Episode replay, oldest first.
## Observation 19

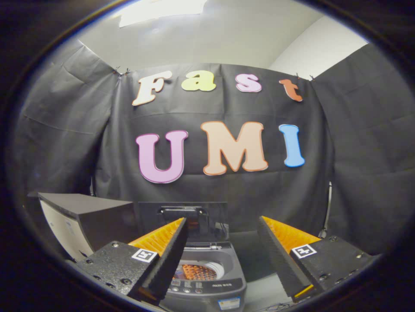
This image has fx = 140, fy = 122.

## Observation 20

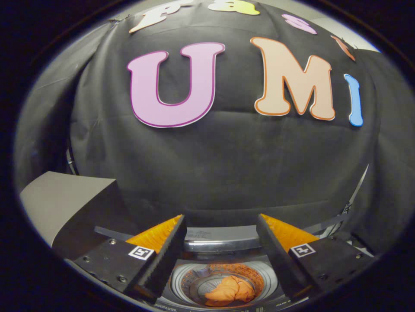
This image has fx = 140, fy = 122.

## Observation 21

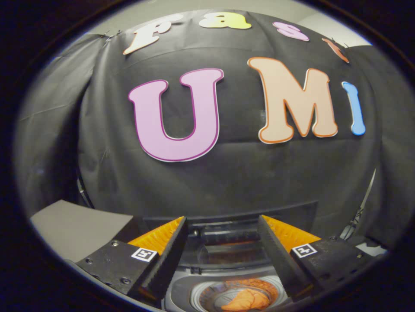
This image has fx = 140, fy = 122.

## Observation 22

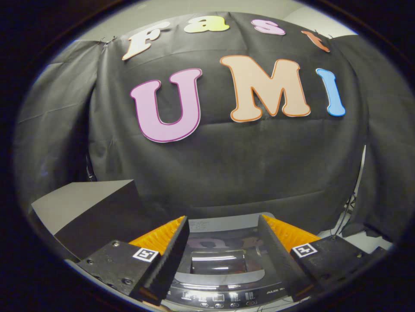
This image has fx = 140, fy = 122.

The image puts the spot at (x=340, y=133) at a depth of 25.5 cm.
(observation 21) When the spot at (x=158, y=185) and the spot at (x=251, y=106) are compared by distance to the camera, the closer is the spot at (x=251, y=106).
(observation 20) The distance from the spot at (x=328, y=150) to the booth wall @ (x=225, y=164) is 39.4 cm.
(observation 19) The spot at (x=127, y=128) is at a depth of 75.9 cm.
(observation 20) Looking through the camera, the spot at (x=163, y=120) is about 37.3 cm away.
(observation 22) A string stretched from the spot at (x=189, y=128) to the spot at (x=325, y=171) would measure 37.3 cm.
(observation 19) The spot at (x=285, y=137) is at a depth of 73.5 cm.
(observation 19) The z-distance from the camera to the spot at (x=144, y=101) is 81.9 cm.
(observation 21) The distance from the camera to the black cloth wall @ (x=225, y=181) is 40.5 cm.
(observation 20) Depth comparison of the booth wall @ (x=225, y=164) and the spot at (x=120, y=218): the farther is the booth wall @ (x=225, y=164).
